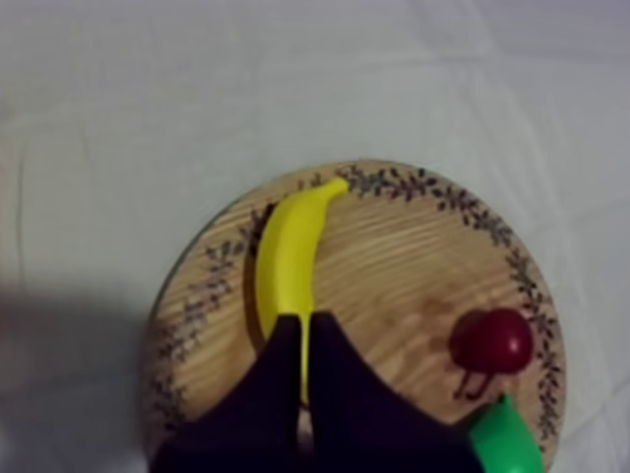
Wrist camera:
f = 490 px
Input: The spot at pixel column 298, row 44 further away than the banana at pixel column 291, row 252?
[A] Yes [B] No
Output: A
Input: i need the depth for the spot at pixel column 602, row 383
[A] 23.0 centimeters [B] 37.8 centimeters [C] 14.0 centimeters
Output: B
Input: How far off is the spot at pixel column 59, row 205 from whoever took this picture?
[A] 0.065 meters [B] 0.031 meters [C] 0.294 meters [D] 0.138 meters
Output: C
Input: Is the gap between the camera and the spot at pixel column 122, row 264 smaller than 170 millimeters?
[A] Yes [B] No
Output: B
